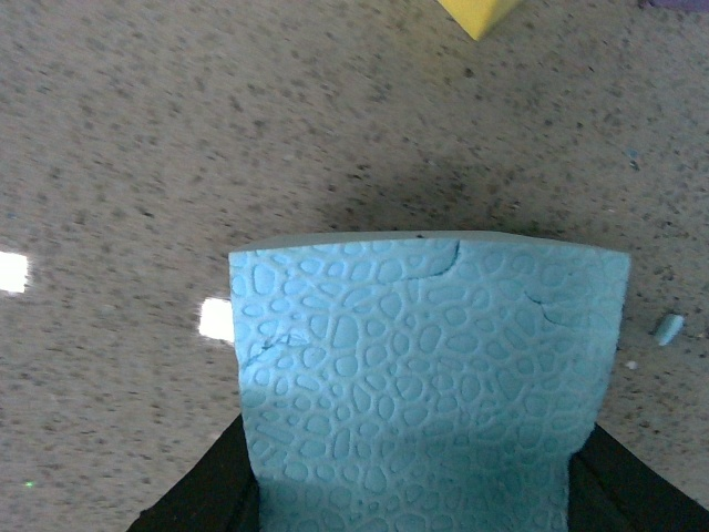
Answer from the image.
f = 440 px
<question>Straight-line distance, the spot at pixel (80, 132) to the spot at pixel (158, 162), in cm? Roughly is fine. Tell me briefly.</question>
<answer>They're about 3 centimeters apart.</answer>
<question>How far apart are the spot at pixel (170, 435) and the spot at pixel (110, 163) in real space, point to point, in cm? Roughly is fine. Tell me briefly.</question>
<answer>approx 10 centimeters</answer>
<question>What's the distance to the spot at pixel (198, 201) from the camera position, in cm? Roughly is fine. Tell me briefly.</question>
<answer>Approximately 15 centimeters.</answer>
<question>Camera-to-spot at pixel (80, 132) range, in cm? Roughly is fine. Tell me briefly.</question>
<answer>Roughly 15 centimeters from the viewpoint.</answer>
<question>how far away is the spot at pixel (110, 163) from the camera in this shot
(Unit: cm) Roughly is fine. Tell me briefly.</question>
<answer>15 centimeters, roughly.</answer>
